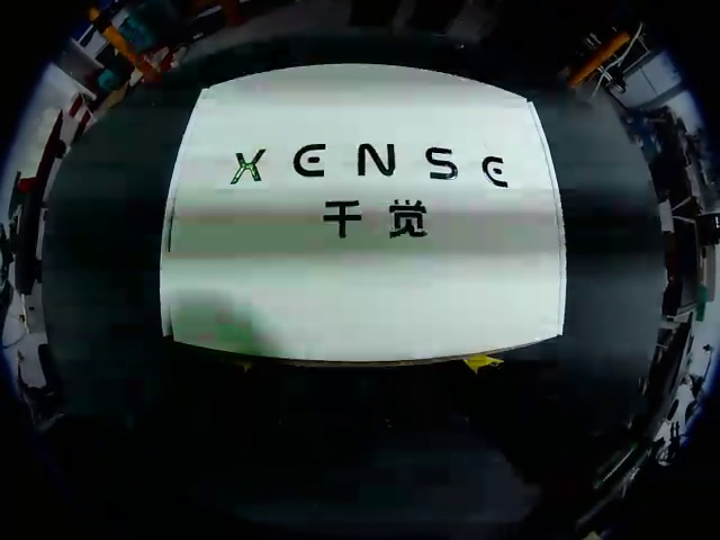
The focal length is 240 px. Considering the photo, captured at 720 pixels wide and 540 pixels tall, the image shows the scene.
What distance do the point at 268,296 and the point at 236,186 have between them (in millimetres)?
44

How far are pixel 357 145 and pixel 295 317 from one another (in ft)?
0.217

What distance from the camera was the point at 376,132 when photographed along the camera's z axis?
0.270ft

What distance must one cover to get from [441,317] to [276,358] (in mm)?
61

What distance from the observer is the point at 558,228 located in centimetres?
8.3

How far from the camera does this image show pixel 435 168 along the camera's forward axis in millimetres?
82

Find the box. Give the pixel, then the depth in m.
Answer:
[360,282], 0.079 m

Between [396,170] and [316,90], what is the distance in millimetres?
53

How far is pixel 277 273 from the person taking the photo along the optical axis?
0.078 metres

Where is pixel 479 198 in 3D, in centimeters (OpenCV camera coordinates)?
(4.6, -2.6, 8.3)

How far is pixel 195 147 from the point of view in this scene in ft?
0.260

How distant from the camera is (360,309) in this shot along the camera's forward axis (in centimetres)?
7.9

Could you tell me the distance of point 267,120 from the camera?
81 mm

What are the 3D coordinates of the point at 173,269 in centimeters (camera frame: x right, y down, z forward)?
(-7.8, 0.2, 7.6)

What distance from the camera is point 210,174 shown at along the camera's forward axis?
7.9cm
